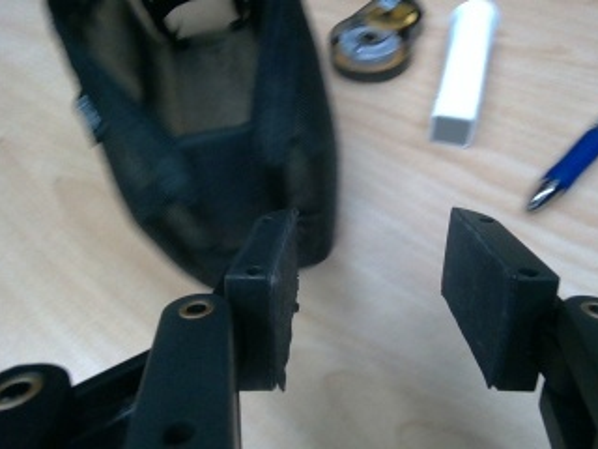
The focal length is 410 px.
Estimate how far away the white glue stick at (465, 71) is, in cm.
20.0
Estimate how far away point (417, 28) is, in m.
0.244
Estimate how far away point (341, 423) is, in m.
0.135
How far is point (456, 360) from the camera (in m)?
0.144
